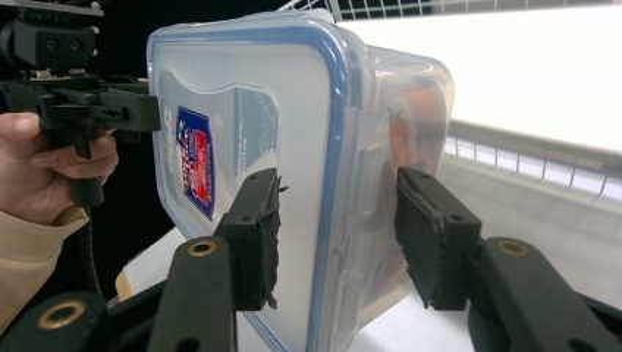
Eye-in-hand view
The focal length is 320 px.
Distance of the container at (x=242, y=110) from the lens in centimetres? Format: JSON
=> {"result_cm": 14.4}
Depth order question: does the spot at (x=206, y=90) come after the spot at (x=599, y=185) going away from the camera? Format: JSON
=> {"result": false}
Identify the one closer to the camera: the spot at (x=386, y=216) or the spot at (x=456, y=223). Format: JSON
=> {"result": "spot at (x=456, y=223)"}
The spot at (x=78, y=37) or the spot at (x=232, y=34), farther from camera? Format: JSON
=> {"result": "spot at (x=78, y=37)"}
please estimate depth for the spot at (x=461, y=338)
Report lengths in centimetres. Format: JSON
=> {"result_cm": 29.1}
